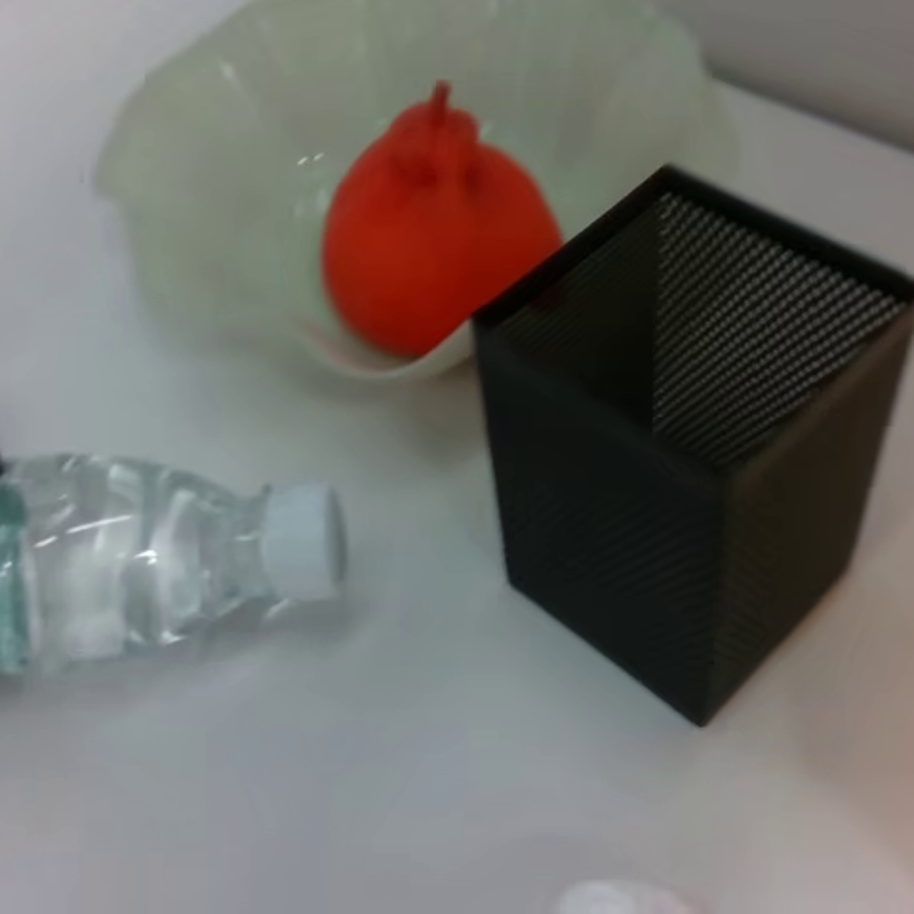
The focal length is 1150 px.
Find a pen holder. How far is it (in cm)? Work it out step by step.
Position in the image: (692, 372)
Endpoints: (574, 631), (765, 214)
Apparent span = sqrt((765 - 574)^2 + (631 - 214)^2) = 459 px
True span ≈ 12.4 cm
Depth = focal length * true span / apparent span = 1150 * 12.4 / 459 = 31.1 cm
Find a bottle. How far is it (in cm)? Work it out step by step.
Position in the image: (88, 556)
Endpoints: (80, 456), (96, 659)
Apparent span = sqrt((96 - 80)^2 + (659 - 456)^2) = 204 px
True span ≈ 5.6 cm
Depth = focal length * true span / apparent span = 1150 * 5.6 / 204 = 31.6 cm
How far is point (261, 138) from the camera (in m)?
0.457
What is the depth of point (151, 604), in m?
0.316
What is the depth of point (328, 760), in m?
0.314
